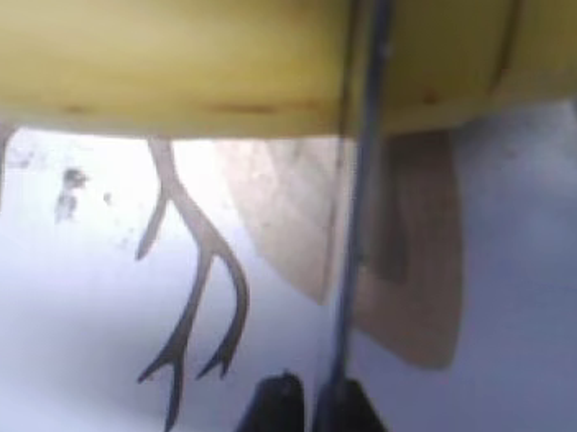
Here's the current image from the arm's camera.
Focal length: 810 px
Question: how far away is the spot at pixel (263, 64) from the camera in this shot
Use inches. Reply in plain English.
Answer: The spot at pixel (263, 64) has a depth from the camera of 3.9 inches.

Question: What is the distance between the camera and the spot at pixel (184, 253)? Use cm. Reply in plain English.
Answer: From the lens, the spot at pixel (184, 253) is about 13.6 centimeters away.

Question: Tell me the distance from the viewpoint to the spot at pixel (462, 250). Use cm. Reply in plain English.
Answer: The z-distance from the camera to the spot at pixel (462, 250) is 13.3 centimeters.

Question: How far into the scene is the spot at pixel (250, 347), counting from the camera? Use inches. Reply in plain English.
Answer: The spot at pixel (250, 347) appears at a camera distance of 5.5 inches.

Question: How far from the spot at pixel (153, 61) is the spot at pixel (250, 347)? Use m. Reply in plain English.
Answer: The estimated distance from the spot at pixel (153, 61) to the spot at pixel (250, 347) is 0.058 meters.

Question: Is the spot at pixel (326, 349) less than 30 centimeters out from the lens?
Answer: Yes.

